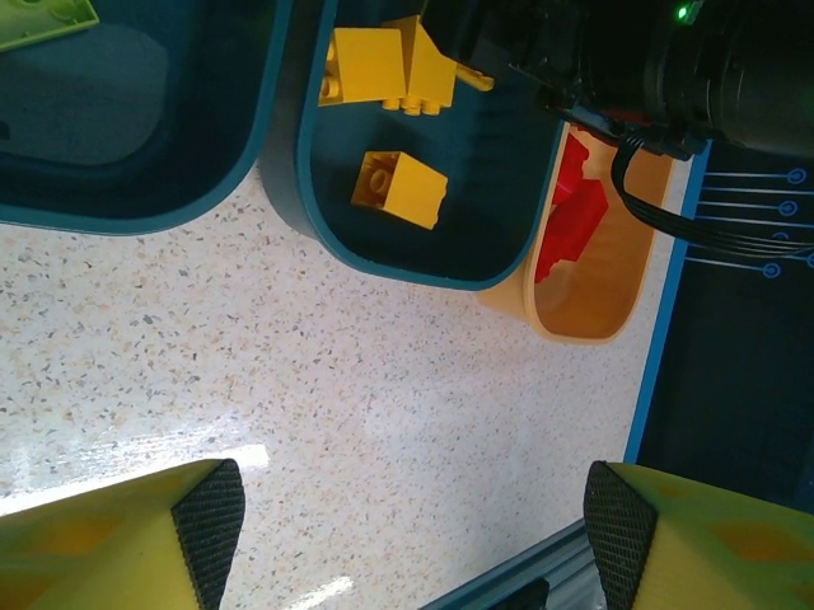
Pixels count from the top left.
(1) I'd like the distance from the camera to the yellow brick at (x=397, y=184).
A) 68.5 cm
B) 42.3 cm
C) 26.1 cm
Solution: C
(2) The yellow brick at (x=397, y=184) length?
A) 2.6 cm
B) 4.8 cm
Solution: B
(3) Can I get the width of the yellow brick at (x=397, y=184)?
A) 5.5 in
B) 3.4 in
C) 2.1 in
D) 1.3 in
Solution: D
